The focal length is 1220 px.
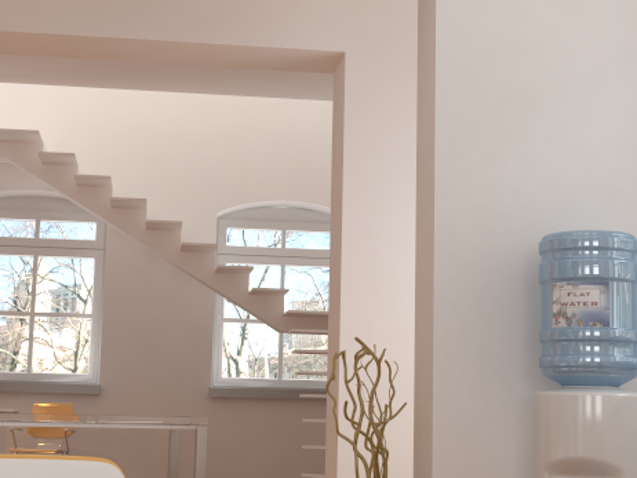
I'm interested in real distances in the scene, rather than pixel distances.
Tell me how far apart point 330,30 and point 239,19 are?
56cm

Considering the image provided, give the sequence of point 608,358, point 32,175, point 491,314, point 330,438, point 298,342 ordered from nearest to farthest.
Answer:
point 608,358 < point 491,314 < point 330,438 < point 32,175 < point 298,342

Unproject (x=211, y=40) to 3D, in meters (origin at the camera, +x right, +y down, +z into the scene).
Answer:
(-0.65, -1.20, 7.37)

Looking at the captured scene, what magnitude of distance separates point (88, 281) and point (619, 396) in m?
9.35

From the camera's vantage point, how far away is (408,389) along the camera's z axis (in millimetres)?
7235

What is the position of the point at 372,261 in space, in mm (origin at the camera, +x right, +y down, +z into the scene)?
(326, 131, 7312)

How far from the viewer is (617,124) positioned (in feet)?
16.5

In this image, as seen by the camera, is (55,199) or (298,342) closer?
(55,199)

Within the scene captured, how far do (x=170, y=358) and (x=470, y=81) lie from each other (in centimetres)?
655

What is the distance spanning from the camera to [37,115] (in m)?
11.1

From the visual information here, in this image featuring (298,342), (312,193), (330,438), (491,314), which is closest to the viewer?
(491,314)

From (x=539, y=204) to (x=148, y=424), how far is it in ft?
15.6

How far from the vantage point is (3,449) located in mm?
10681

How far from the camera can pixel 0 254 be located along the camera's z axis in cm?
1123

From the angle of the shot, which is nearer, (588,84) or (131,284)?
(588,84)

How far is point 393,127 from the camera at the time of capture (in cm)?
744

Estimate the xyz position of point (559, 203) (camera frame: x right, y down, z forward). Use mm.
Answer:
(973, -145, 4942)

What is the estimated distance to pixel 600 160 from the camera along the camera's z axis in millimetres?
4992

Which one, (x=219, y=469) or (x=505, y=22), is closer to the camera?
(x=505, y=22)

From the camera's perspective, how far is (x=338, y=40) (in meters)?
7.47

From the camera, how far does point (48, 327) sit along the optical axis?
12931 millimetres

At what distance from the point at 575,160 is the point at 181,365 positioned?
658 cm

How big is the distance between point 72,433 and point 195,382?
1247mm
